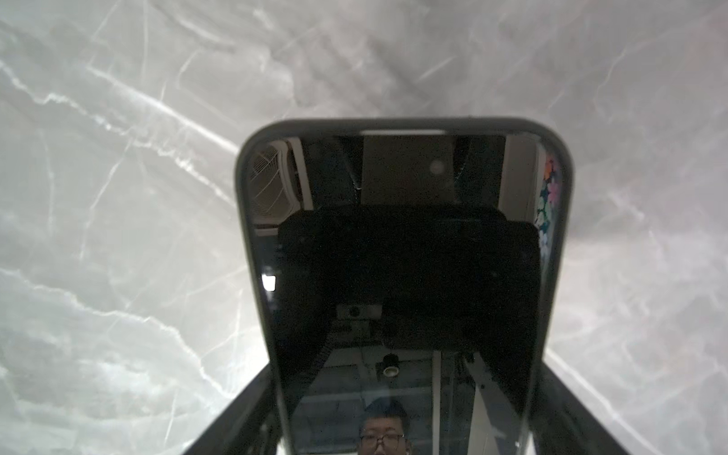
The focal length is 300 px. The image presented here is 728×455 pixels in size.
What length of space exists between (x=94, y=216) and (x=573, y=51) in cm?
21.2

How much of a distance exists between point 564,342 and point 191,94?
0.19 meters

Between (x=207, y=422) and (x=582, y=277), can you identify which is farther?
(x=207, y=422)

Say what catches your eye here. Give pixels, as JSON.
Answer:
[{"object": "phone", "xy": [398, 246]}]

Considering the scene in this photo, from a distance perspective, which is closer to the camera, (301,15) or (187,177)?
(301,15)

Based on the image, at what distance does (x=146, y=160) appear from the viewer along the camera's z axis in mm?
141

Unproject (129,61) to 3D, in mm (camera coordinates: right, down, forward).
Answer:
(-94, -64, 132)

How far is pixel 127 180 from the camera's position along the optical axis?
0.14m

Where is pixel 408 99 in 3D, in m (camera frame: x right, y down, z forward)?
(0.018, -0.048, 0.115)

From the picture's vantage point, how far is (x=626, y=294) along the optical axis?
0.388ft

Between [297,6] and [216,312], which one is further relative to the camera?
[216,312]

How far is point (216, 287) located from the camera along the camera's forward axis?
0.15 m

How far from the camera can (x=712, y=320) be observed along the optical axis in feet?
0.38

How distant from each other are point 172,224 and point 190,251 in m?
0.01

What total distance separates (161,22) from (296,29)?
5.4cm

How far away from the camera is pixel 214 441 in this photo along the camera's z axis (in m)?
0.07

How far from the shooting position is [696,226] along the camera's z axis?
0.11m

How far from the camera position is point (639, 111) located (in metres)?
0.10
